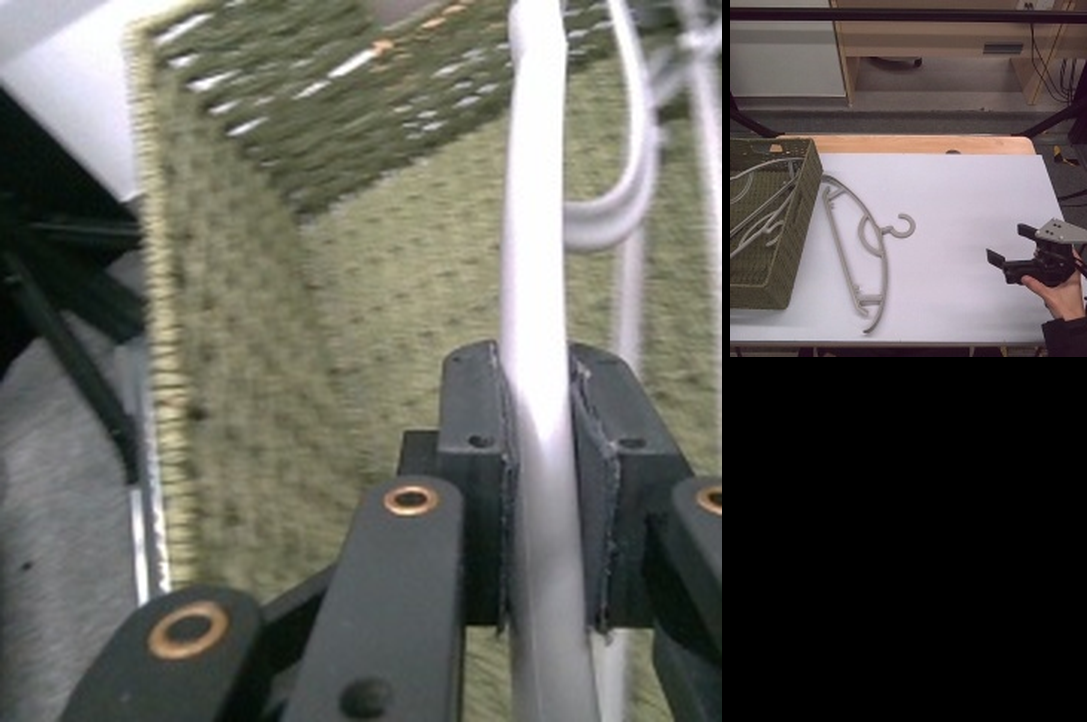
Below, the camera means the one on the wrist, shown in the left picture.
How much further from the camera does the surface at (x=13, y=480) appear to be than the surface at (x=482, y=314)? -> 39.1 inches
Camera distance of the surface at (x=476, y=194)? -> 12.0 inches
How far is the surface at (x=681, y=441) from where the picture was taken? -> 8.2 inches
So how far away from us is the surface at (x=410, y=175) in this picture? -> 13.0 inches
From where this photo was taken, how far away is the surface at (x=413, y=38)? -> 11.6 inches
